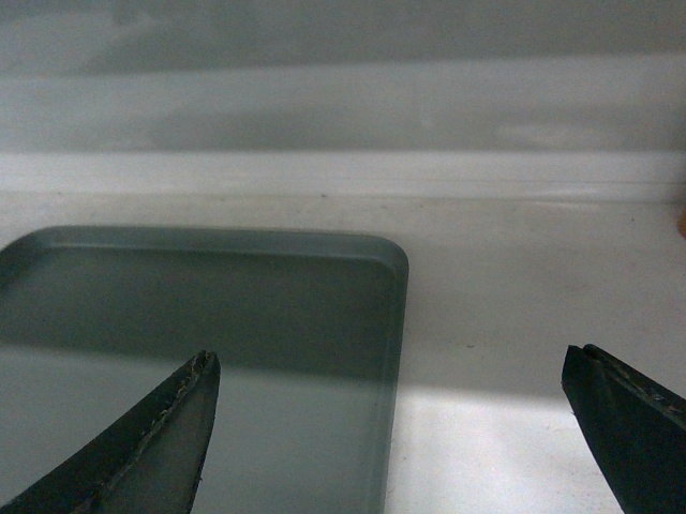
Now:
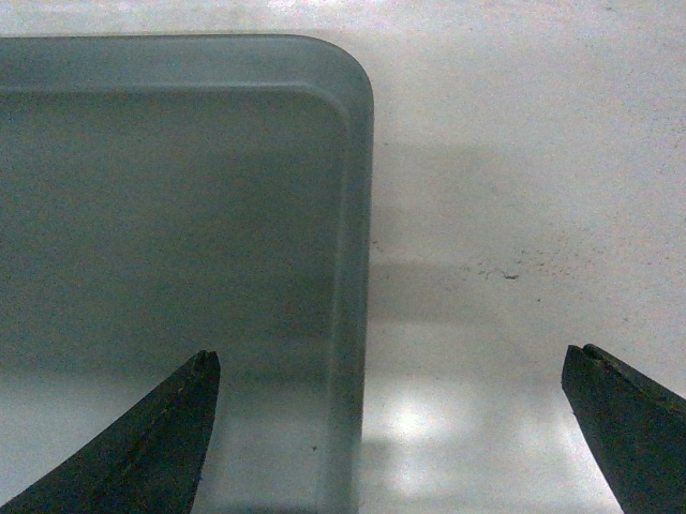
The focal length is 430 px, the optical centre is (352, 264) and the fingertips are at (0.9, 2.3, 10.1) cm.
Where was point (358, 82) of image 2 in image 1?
[401, 258]
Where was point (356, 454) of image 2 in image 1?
[392, 406]
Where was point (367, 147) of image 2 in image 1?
[404, 287]
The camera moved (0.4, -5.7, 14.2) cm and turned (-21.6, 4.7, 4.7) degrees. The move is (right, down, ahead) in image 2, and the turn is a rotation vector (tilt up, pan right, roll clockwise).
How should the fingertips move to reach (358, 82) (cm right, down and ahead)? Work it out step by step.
Match in image 1: (401, 258)
Lens distortion: small
Corrected for the turn = (401, 258) rotated by (21.6, -4.7, -4.7) degrees = (360, 84)
Shift in x = 360 - 358 = 2 px, too small to triangulate
Depth by eye ≈ 15.4 cm
Right of the camera = (x - centre x) * depth / focal length = (358 - 352) * 15.4 / 430 = 0.2 cm
Down from the camera = (y - centre y) * depth / focal length = (82 - 264) * 15.4 / 430 = -6.5 cm
From the fingertips = (right, down, depth) - fingertips = (0.2, -6.5, 15.4) - (0.9, 2.3, 10.1) = (-0.7, -8.8, 5.3) cm
If I closed now, would that point be between the fingertips? no
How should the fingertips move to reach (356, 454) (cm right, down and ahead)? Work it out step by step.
Match in image 1: (392, 406)
Lens distortion: small
Corrected for the turn = (392, 406) rotated by (21.6, -4.7, -4.7) degrees = (360, 237)
Shift in y = 237 - 454 = -217 px
Pixels from centre = 237 - 264 = -27 px
Depth = (focal length * move down - pixels from centre * move ahead) / shift = (430 * (-5.7) - (-27) * 14.2) / (-217) = (-2451 - (-383.4)) / (-217) = -2067.6 / (-217) = 9.5 cm
Right of the camera = (x - centre x) * depth / focal length = (356 - 352) * 9.5 / 430 = 0.1 cm
Down from the camera = (y - centre y) * depth / focal length = (454 - 264) * 9.5 / 430 = 4.2 cm
From the fingertips = (right, down, depth) - fingertips = (0.1, 4.2, 9.5) - (0.9, 2.3, 10.1) = (-0.8, 1.9, -0.6) cm
If I closed now, would that point be between the fingertips? maybe
